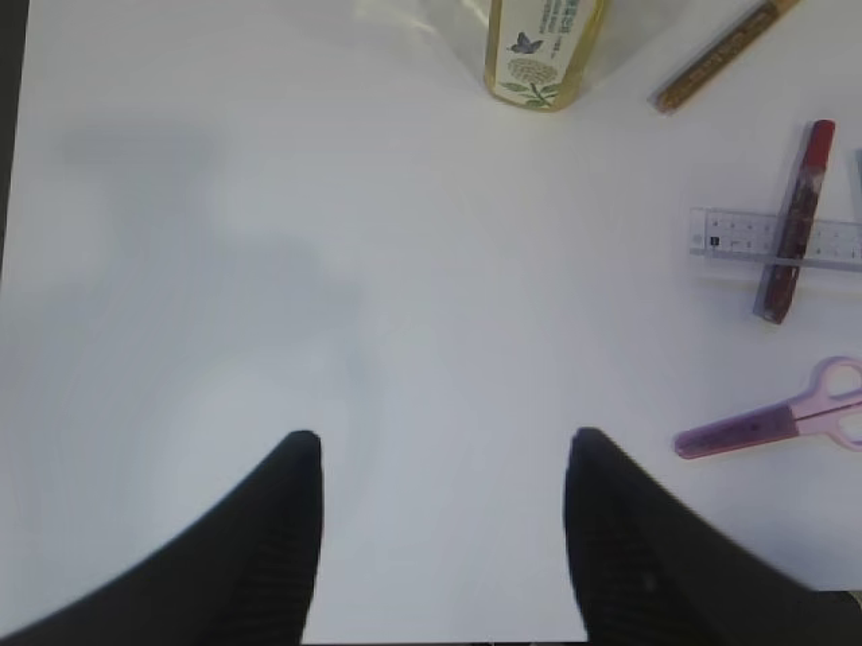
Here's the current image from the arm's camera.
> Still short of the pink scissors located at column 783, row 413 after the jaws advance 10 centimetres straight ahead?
Yes.
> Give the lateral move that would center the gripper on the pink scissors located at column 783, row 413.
20 centimetres right.
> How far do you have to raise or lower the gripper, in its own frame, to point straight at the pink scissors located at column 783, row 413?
13 centimetres down.
